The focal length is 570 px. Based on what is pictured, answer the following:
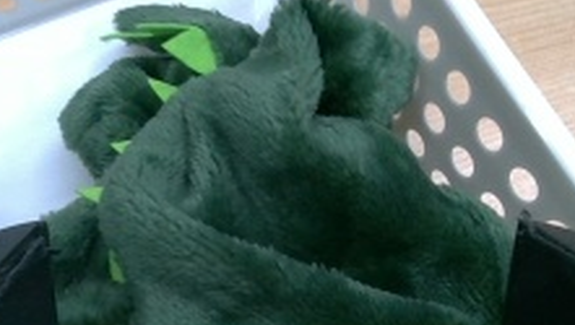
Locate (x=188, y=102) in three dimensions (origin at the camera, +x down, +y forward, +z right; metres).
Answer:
(-0.013, 0.125, -0.022)

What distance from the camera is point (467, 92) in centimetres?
14.3

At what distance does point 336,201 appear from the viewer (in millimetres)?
108

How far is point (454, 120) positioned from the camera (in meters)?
0.151

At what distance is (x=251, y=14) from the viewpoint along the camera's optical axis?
0.724 ft

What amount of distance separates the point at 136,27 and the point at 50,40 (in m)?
0.046

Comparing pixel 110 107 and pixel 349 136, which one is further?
pixel 110 107

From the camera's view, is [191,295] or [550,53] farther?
[550,53]

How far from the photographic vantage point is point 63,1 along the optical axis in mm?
207

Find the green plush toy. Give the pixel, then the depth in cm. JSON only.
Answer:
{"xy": [282, 297], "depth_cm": 9.7}

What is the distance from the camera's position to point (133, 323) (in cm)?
10.4

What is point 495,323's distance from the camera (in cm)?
11.5

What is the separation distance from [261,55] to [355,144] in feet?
0.116

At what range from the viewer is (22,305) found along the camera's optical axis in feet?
0.250

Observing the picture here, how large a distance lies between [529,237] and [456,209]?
0.099ft

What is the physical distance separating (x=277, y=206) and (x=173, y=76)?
83mm

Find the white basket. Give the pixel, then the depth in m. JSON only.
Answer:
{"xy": [477, 102], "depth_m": 0.141}

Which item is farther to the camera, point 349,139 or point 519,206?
point 519,206

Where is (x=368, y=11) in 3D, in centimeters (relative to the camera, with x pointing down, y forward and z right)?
(-4.3, 17.0, 2.2)
